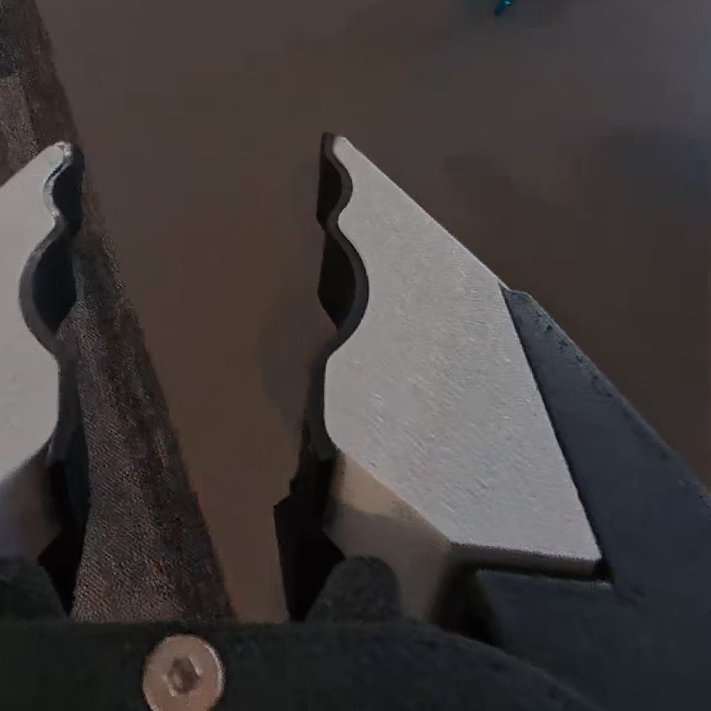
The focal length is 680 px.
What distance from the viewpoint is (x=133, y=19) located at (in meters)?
0.28

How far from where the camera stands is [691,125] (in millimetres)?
319

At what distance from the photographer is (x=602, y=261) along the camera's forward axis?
0.934ft

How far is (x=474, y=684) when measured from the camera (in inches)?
2.34

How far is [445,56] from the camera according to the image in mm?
309

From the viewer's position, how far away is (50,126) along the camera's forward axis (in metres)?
1.42

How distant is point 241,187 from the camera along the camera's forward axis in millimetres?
263
